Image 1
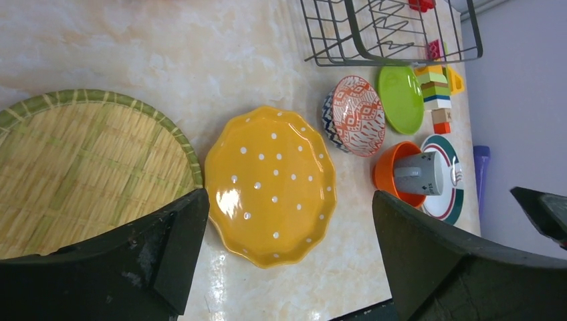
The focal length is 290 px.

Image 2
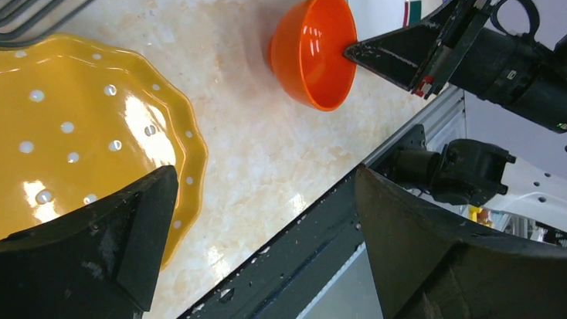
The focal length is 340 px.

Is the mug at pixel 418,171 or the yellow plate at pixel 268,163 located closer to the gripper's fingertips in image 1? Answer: The yellow plate
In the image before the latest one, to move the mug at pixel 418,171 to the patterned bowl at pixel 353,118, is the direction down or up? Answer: Up
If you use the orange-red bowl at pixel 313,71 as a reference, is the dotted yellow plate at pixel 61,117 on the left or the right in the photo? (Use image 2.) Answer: Left
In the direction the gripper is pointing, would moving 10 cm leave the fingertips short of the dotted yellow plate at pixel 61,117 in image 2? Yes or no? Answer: No
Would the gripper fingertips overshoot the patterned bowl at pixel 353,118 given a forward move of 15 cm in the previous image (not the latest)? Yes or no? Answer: No
